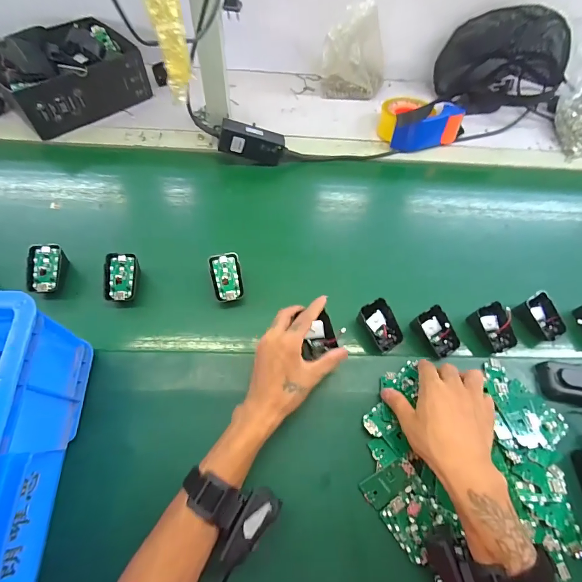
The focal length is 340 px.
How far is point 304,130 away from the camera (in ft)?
2.323

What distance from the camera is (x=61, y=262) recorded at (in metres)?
0.494

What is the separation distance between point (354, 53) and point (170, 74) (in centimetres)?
63.9

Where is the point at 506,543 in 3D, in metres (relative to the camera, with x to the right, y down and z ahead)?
(0.183, 0.214, 0.285)

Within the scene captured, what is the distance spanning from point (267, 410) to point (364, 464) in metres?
0.150

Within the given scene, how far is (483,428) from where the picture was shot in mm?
344

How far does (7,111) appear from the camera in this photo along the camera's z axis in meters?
0.688

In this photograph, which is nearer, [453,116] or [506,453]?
[506,453]

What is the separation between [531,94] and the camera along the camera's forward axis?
75.1cm

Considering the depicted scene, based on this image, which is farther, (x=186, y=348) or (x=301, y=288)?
(x=301, y=288)

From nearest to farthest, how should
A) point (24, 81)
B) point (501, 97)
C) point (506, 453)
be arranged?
point (506, 453) < point (24, 81) < point (501, 97)

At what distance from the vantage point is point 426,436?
342mm

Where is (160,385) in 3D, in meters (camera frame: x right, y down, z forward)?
(-0.173, 0.125, 0.449)

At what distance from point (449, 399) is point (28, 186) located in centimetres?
71.5

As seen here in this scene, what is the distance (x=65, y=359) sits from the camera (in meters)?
0.396

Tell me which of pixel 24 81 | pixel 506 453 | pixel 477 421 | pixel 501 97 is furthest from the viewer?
pixel 501 97

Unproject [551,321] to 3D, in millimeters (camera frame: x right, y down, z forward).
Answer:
(385, 46, 497)

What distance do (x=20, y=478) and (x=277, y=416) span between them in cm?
23.0

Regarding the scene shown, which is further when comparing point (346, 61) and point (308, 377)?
point (346, 61)

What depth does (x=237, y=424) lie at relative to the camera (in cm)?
36.7

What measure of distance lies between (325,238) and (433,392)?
529 millimetres

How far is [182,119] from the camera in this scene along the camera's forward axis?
27.00 inches

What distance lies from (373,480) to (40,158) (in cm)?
78.3
